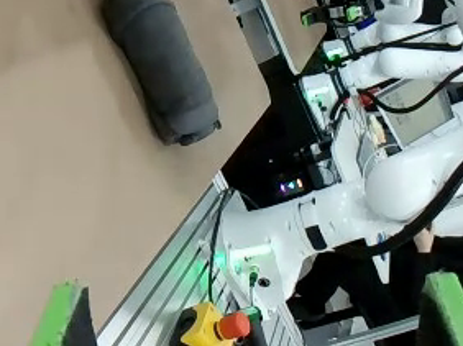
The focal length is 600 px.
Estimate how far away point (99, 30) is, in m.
0.658
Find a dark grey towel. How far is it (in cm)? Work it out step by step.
Position in the image: (142, 20)
Edges: (134, 70), (189, 44)
Size in pixels = √((189 - 134)² + (70 - 44)²) = 61 px
Actual size ≈ 7.0 cm
Distance from the camera = focal length · actual size / size in pixels = 600 · 7.0 / 61 = 68.9 cm
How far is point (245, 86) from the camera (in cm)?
107.3
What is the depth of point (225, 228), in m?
1.100
